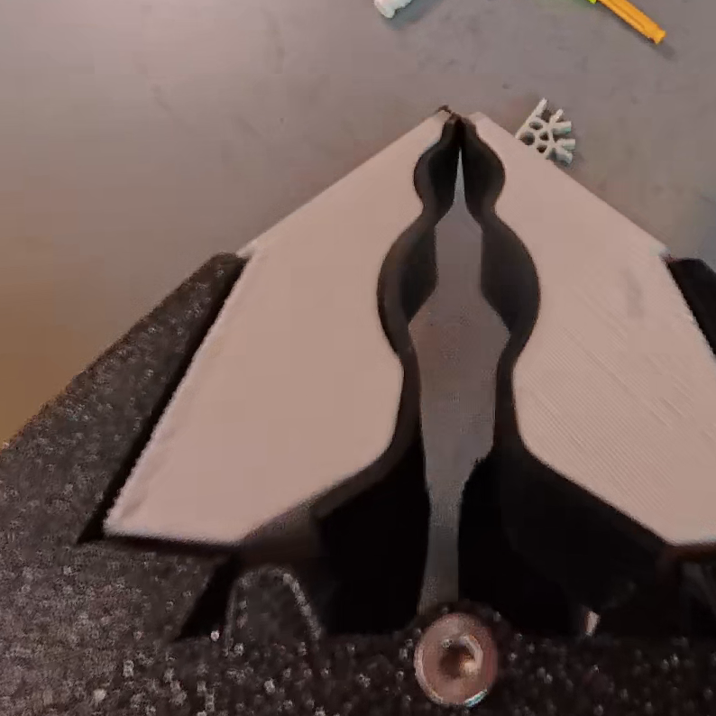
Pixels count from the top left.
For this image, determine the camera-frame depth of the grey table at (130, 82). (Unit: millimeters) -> Approximately 186 mm.
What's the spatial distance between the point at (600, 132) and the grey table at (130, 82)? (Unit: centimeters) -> Approximately 12.0 cm.
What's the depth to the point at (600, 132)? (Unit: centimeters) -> Approximately 16.6 cm.
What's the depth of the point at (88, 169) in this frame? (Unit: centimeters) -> Approximately 18.5 cm.
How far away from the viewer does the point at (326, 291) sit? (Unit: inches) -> Approximately 3.7 in.
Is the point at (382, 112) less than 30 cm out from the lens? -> Yes.
